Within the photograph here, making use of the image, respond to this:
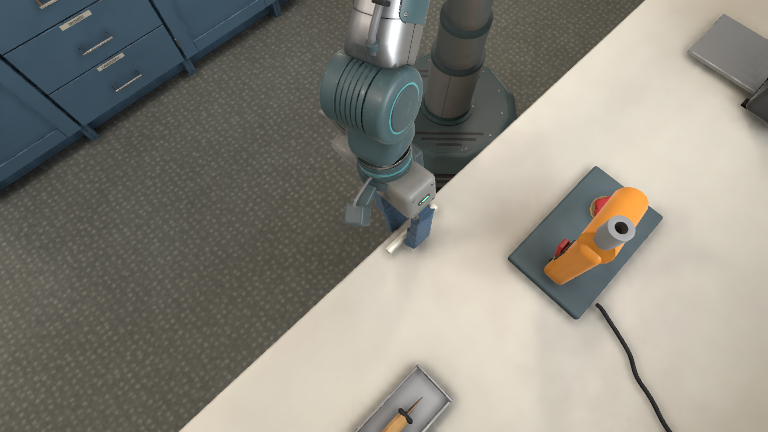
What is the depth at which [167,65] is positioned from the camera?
164.1 cm

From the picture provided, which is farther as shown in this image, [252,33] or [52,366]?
[252,33]

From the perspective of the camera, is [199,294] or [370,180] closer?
[370,180]

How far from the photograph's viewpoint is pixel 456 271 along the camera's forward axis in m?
0.59

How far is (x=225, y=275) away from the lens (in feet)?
4.81

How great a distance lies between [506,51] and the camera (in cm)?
183.7

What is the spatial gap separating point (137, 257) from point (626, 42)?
5.113 feet

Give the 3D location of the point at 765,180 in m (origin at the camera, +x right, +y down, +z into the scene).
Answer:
(0.584, -0.054, 0.648)

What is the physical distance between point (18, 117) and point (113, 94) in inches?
11.57

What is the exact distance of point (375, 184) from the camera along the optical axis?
47.7cm

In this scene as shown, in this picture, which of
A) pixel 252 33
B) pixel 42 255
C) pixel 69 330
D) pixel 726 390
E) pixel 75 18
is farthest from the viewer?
pixel 252 33

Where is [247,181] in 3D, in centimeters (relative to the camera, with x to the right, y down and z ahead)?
(-51.6, -13.0, 159.9)

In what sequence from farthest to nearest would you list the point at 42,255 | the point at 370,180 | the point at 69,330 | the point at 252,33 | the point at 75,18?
the point at 252,33, the point at 42,255, the point at 69,330, the point at 75,18, the point at 370,180

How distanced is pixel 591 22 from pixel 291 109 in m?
1.39

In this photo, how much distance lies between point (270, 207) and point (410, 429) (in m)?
1.17

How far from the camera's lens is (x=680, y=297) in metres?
0.58

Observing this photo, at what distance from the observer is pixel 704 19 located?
2.522 ft

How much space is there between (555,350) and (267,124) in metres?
1.44

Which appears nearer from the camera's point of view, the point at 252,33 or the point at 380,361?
the point at 380,361

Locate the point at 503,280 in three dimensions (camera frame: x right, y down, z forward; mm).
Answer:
(166, 90, 588)

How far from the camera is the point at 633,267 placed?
1.956 feet

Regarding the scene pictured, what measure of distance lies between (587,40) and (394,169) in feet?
5.94

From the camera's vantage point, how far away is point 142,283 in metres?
1.45
